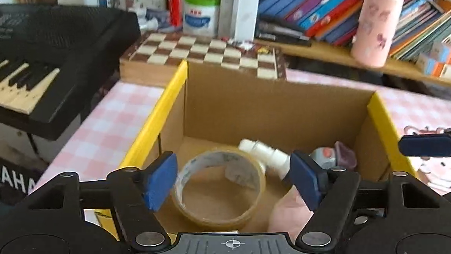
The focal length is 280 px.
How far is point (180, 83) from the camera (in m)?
0.303
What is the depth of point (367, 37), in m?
0.548
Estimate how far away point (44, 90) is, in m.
0.395
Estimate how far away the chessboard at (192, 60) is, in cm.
49.1
